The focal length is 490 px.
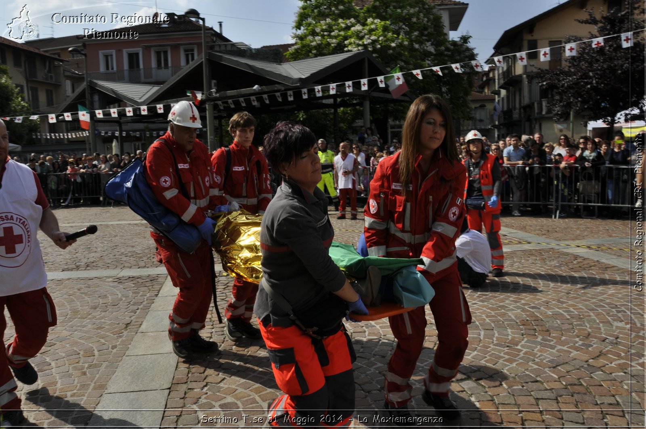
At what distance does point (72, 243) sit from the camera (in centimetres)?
344

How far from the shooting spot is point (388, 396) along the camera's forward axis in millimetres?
3246

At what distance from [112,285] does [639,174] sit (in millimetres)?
7244

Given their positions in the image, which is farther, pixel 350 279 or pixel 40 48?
pixel 40 48

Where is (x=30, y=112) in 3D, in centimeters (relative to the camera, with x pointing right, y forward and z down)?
(-1949, 3247, -680)

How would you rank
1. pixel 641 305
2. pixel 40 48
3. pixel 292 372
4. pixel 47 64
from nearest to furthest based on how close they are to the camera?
pixel 292 372 < pixel 641 305 < pixel 40 48 < pixel 47 64

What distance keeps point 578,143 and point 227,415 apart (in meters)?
13.3

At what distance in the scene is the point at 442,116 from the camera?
3.16 metres

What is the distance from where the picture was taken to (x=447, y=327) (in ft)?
10.3

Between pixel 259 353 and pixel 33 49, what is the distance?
12.8m

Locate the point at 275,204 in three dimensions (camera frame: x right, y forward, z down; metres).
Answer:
(-0.24, 2.42, -0.05)

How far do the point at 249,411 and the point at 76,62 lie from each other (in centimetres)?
3483

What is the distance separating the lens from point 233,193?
5.06 meters

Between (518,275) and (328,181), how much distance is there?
324 inches

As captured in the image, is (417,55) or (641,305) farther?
(417,55)

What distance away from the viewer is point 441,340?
3178 mm

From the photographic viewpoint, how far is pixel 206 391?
12.3ft

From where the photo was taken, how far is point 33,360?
4.43 metres

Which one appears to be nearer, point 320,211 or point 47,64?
point 320,211

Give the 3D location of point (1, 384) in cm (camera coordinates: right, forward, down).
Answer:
(-211, 320, 112)

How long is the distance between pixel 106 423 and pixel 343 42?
27705mm

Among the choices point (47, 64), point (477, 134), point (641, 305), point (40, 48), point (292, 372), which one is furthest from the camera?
point (47, 64)

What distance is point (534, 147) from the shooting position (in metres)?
13.7
